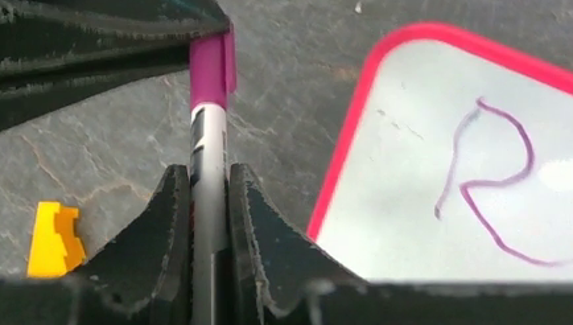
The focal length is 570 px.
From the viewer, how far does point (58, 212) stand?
43.3cm

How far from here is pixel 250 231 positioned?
99 millimetres

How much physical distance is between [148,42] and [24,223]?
1.205ft

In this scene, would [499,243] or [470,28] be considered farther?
[470,28]

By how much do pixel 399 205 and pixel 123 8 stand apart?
13.8 centimetres

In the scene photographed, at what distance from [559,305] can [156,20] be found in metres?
0.144

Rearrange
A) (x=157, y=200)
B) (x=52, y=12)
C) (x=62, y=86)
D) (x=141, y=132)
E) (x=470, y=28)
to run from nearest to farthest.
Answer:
(x=157, y=200), (x=52, y=12), (x=62, y=86), (x=470, y=28), (x=141, y=132)

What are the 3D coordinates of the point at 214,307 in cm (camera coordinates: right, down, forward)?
(-1.3, 2.6, 10.5)

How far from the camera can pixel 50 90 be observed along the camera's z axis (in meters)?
0.153

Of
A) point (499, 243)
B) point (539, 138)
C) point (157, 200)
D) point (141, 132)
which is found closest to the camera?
point (157, 200)

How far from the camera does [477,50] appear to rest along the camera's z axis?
196 mm

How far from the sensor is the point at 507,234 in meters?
0.223

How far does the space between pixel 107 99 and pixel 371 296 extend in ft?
1.567

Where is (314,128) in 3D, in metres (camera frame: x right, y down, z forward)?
(0.020, -0.027, 0.442)

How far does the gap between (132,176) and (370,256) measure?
0.257 meters

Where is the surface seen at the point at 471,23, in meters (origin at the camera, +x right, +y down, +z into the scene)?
(0.138, -0.106, 0.440)

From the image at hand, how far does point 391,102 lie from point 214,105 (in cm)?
8.7

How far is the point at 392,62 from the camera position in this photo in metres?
0.214

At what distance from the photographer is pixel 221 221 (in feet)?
0.341

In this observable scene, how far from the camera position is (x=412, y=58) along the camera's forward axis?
0.686ft

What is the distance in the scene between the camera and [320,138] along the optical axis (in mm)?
440

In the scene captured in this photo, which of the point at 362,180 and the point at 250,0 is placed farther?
the point at 250,0

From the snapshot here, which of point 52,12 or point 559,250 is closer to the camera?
point 52,12
